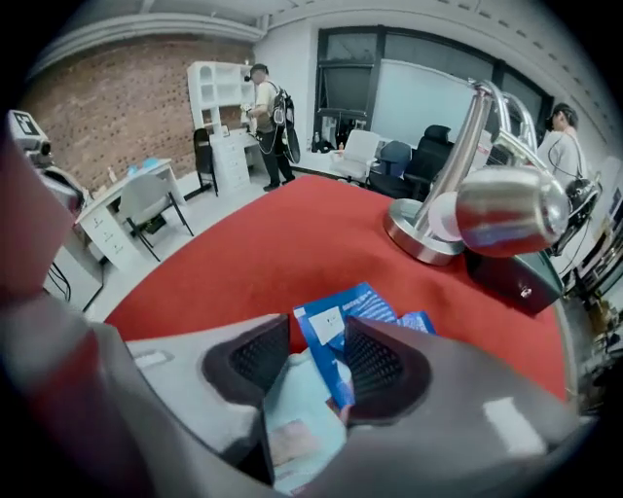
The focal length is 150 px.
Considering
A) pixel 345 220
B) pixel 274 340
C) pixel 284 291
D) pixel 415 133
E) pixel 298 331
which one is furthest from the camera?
pixel 415 133

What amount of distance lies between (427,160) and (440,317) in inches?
65.76

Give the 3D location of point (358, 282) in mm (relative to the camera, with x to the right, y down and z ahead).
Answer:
(50, 43, 165)

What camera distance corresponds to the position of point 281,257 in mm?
185

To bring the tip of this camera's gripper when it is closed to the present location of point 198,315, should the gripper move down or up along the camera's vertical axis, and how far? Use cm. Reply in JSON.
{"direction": "down", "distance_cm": 2.1}

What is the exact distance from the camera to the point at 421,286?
162mm

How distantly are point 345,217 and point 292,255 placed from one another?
0.12m

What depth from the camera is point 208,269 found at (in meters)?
0.16

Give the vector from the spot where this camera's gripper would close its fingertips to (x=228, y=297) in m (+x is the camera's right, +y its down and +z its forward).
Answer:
(-0.088, 0.003, 0.035)

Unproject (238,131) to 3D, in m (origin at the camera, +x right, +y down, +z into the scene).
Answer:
(-1.300, -1.917, 1.932)

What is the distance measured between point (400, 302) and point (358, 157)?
219.2 centimetres

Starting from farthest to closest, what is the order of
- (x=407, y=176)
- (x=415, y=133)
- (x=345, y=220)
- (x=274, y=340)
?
(x=415, y=133) > (x=407, y=176) > (x=345, y=220) > (x=274, y=340)

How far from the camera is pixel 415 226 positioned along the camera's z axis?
207mm

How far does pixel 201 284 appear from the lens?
0.15 meters

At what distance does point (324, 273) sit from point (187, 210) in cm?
232.6

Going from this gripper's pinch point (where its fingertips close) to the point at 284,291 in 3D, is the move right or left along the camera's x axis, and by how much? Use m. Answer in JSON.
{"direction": "left", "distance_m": 0.026}

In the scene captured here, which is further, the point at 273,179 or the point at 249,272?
the point at 273,179

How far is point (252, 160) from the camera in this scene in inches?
95.86

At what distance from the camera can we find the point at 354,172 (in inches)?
66.09

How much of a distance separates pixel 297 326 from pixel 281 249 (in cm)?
10.2

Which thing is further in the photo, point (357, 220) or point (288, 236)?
point (357, 220)

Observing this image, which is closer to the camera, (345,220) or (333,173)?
(345,220)

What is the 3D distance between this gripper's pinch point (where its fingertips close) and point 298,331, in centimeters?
3.3

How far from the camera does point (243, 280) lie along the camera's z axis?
158 millimetres

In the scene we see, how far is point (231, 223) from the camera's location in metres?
0.23

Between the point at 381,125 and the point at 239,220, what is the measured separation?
257.5 centimetres

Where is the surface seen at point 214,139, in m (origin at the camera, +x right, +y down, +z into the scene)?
(-1.367, -1.443, 1.502)
